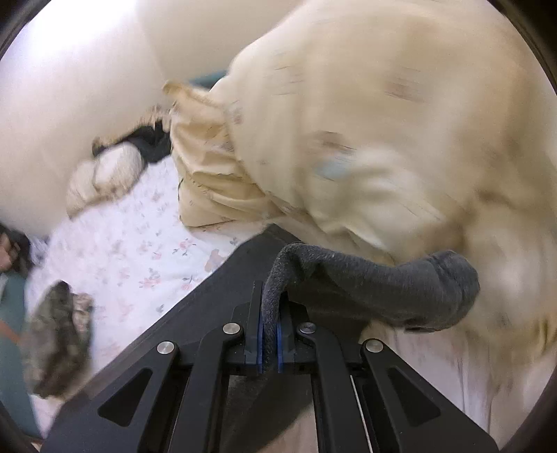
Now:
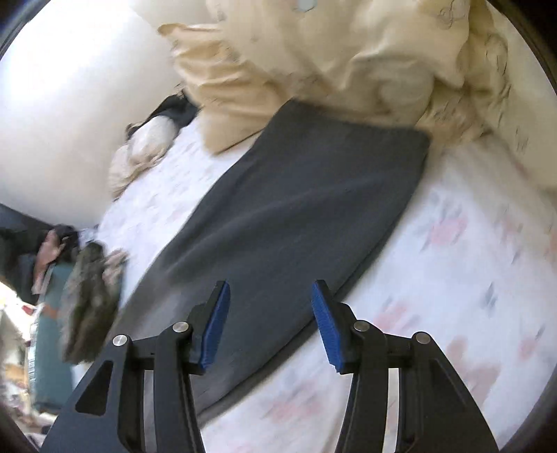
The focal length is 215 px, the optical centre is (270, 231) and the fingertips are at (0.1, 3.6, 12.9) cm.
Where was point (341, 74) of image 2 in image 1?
[327, 223]
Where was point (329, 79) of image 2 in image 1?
[315, 218]
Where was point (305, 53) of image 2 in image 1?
[304, 196]
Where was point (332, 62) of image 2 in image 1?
[323, 214]
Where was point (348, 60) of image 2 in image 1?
[336, 220]
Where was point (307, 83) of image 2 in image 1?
[295, 211]
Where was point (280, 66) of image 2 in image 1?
[277, 192]
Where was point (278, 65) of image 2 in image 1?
[276, 191]
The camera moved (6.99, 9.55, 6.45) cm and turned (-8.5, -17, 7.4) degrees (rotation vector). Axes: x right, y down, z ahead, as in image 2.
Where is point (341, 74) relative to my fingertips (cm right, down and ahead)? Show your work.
Match in image 1: (327, 223)
Lens distortion: too large to triangulate
Depth by eye ~ 17.0 cm
Right of the camera ~ 7.4 cm
Down from the camera ~ -16.3 cm
From the fingertips = (right, down, depth) - fingertips = (7.4, -16.3, 17.0) - (0.1, 3.6, 12.9) = (7.3, -19.9, 4.1) cm
Would closing now pinch that exact spot? no
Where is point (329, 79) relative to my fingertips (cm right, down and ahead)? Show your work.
Match in image 1: (315, 218)
Lens distortion: too large to triangulate
Depth by eye ~ 18.7 cm
Right of the camera ~ 6.6 cm
Down from the camera ~ -16.8 cm
From the fingertips = (right, down, depth) - fingertips = (6.6, -16.8, 18.7) - (0.1, 3.6, 12.9) = (6.5, -20.4, 5.8) cm
Would closing now pinch that exact spot? no
